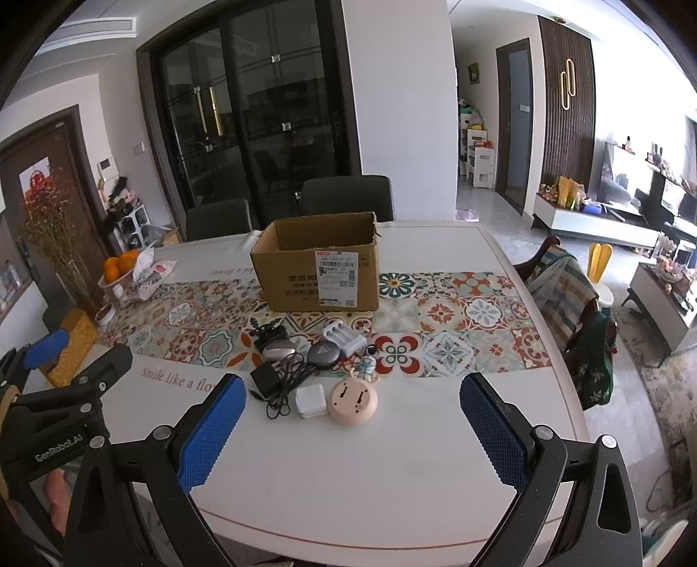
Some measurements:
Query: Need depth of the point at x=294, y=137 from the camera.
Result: About 150.8cm
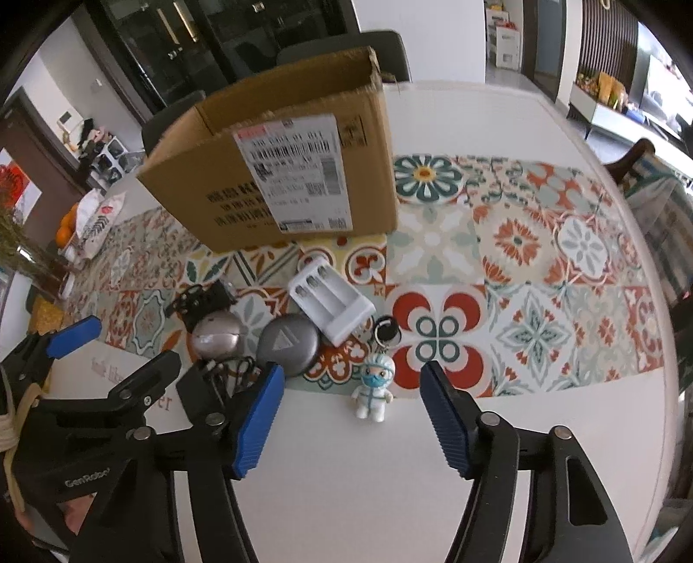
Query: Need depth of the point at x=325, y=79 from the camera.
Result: About 21.8cm
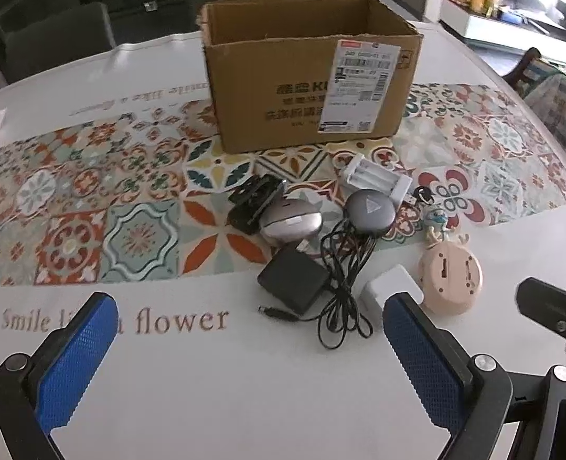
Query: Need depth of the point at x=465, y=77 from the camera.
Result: About 51.6cm
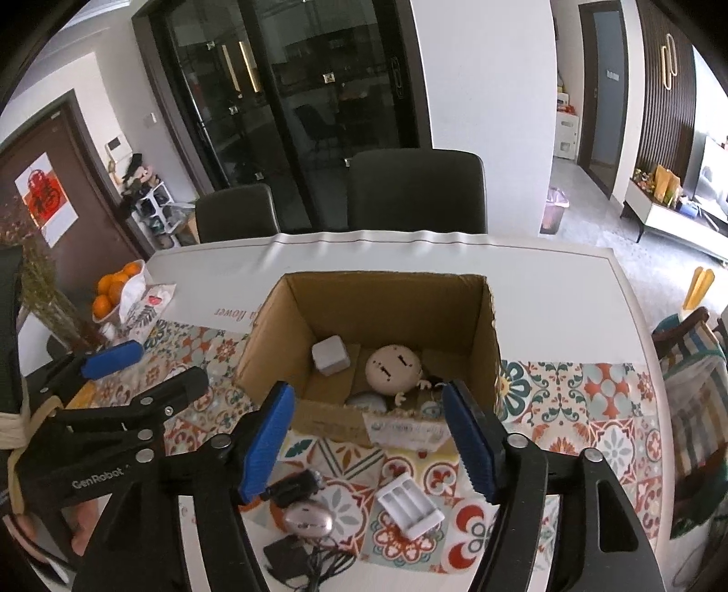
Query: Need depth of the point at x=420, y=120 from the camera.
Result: About 103.5cm
